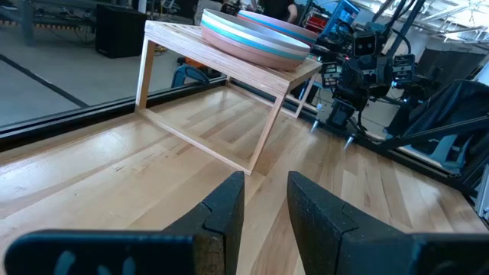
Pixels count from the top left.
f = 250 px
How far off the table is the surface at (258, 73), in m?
It's 0.163 meters up.
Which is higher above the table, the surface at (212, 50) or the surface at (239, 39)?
It's the surface at (239, 39).
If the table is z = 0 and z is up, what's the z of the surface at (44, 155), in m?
Its height is 0.000 meters.
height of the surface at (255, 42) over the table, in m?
It's 0.199 meters up.
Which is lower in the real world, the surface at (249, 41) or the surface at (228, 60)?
The surface at (228, 60) is lower.
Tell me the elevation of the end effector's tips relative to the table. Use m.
The tips are 0.175 meters up.
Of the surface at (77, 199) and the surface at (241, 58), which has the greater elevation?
The surface at (241, 58) is higher.
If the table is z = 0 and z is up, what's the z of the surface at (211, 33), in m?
It's 0.190 meters up.
